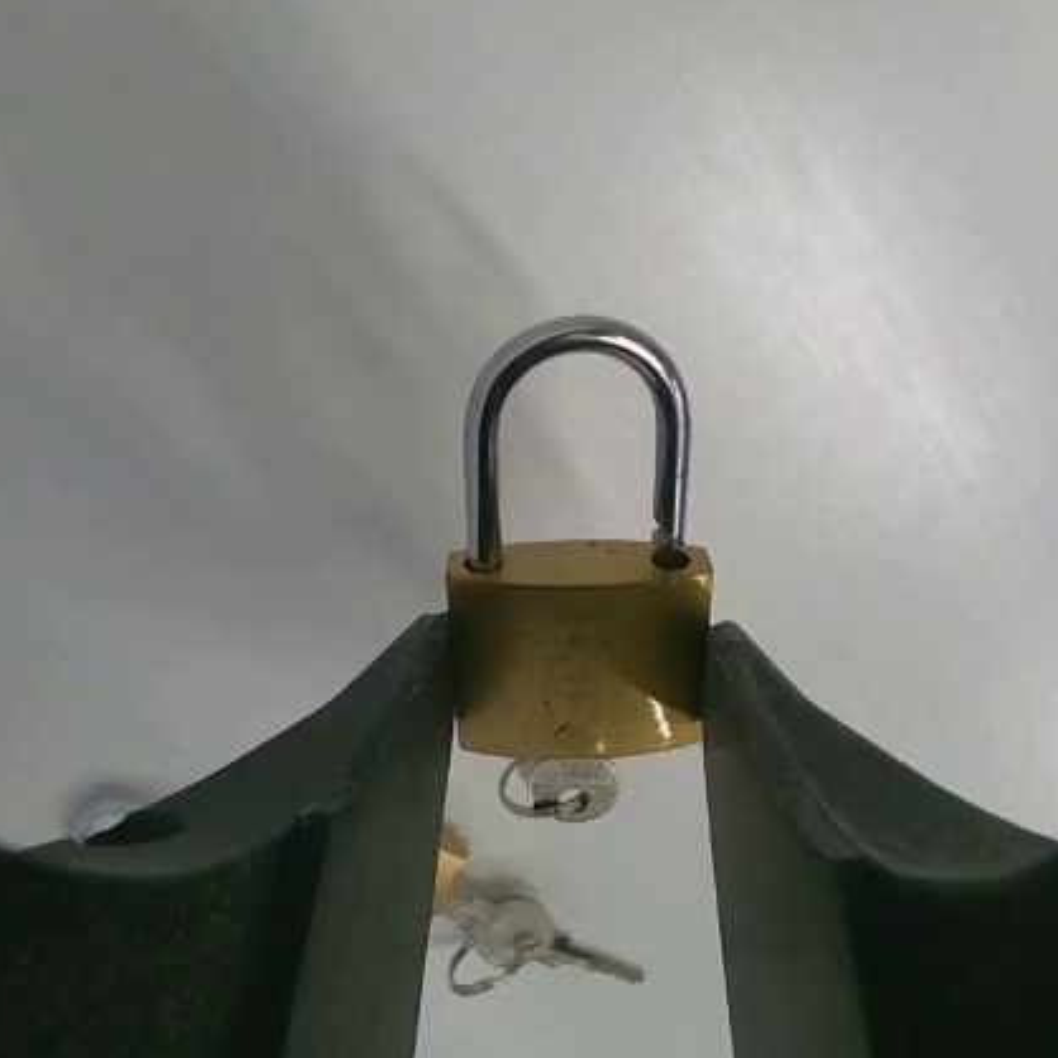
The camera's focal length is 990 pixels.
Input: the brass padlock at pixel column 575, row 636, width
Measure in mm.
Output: I'd estimate 30 millimeters.
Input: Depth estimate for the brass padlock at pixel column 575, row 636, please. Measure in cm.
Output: Its depth is about 13.6 centimeters.
